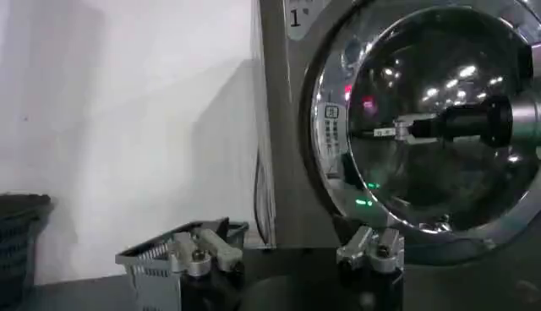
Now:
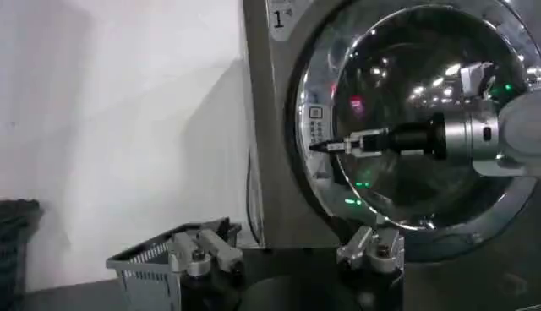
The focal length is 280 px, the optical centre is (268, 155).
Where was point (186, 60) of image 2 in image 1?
[197, 59]
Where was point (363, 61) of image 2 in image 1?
[378, 61]
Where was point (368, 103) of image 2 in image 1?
[380, 104]
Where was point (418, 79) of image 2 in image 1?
[432, 79]
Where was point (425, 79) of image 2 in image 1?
[440, 79]
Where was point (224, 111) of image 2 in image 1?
[234, 111]
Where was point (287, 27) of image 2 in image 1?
[304, 26]
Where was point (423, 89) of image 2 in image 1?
[436, 90]
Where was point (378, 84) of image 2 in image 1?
[390, 84]
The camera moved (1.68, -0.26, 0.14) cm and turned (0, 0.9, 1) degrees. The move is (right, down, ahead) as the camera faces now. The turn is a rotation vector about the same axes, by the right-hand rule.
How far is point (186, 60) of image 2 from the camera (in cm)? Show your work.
Match in image 1: (197, 59)
Lens distortion: small
With the camera's turn undone = (197, 59) rotated by (0, -0.9, -1) degrees = (191, 60)
Parallax in x = 191 - 186 = 5 px, too small to triangulate
Estimated depth ≈ 115.4 cm
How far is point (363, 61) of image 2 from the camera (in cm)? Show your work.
Match in image 1: (378, 61)
Lens distortion: small
With the camera's turn undone = (378, 61) rotated by (0, -0.9, -1) degrees = (371, 60)
Parallax in x = 371 - 363 = 8 px, too small to triangulate
Estimated depth ≈ 52.7 cm
